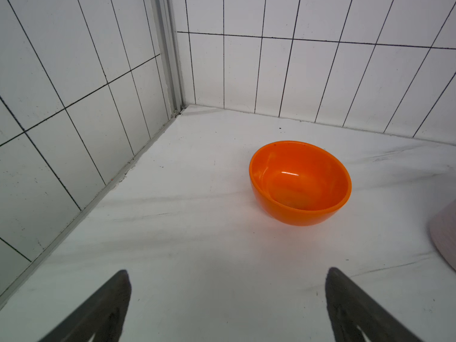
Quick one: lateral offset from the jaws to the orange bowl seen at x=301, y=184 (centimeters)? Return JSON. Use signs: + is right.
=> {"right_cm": 11.3}
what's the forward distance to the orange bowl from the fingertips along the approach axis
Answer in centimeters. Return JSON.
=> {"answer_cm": 17.2}
